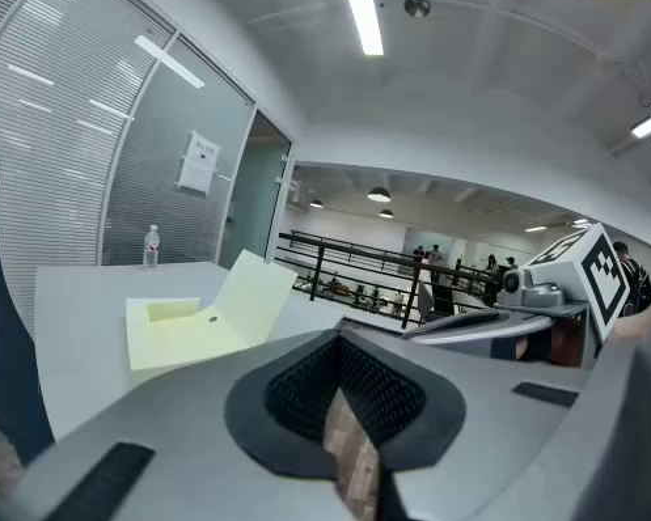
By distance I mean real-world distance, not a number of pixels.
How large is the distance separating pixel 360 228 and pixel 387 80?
372.4 cm

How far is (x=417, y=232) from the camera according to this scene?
5.209 m

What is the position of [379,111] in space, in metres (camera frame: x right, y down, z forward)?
(0.712, -2.008, 2.166)

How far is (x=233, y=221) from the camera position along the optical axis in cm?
224.3

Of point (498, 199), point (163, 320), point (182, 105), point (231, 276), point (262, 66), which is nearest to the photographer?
point (163, 320)

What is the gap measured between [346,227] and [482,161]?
3992mm

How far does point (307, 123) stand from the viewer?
253.5cm

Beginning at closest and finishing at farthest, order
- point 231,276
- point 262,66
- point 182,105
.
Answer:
point 231,276 → point 182,105 → point 262,66

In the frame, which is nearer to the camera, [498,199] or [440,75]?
[440,75]

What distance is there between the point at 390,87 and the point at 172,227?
315.4 centimetres

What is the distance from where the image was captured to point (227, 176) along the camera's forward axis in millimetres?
1682

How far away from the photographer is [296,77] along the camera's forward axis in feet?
6.582

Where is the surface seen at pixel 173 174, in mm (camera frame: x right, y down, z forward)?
(-1168, -613, 1219)

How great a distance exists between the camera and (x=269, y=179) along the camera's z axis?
247.1cm

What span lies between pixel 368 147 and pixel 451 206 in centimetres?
377.7

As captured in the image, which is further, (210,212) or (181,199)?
(210,212)

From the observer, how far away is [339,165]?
95.44 inches

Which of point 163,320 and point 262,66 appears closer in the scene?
point 163,320

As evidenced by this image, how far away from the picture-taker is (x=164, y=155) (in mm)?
1096

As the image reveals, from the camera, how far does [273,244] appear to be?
2668mm

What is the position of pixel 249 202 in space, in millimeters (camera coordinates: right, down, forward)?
(-976, -724, 2371)

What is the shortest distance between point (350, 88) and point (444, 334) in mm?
3415

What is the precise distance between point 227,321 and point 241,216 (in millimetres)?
2031
